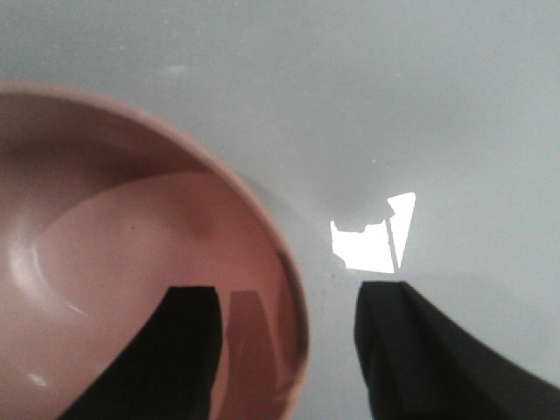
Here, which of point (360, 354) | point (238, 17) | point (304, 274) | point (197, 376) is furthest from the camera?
point (304, 274)

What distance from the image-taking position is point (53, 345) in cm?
16.8

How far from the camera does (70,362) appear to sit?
16.8 centimetres

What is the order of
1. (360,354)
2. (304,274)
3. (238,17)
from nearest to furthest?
(360,354)
(238,17)
(304,274)

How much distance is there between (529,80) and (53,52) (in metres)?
0.165

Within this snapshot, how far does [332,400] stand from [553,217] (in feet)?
0.387

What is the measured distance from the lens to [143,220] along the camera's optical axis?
156 mm

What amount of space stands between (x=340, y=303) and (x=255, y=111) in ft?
0.276

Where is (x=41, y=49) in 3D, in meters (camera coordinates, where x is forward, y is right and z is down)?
(0.153, -0.083, -0.053)

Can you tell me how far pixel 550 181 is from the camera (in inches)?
6.24

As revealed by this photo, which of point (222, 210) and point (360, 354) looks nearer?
point (360, 354)

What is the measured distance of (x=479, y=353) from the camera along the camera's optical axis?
7.8 cm

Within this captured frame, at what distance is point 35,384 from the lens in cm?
16.2

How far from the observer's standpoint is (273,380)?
156 millimetres

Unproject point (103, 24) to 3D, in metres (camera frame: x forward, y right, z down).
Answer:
(0.149, -0.060, -0.060)

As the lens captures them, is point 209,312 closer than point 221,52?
Yes

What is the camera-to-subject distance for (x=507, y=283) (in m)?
0.171

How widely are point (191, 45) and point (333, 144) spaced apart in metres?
0.061

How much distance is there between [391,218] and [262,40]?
8.0 centimetres

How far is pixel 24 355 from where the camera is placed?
16.4 centimetres

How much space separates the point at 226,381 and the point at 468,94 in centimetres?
13.4

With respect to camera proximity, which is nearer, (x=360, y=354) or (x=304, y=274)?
(x=360, y=354)

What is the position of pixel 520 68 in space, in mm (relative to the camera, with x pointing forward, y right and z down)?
(148, 82, -45)
